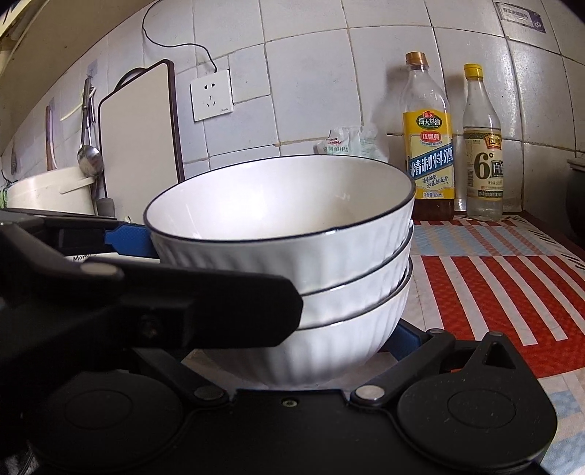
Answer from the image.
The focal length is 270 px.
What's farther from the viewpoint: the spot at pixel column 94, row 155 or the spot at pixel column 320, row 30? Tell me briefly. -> The farther one is the spot at pixel column 94, row 155.
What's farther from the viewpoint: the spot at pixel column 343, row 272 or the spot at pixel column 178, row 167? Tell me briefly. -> The farther one is the spot at pixel column 178, row 167.
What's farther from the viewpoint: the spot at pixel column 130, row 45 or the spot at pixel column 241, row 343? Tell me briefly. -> The farther one is the spot at pixel column 130, row 45.
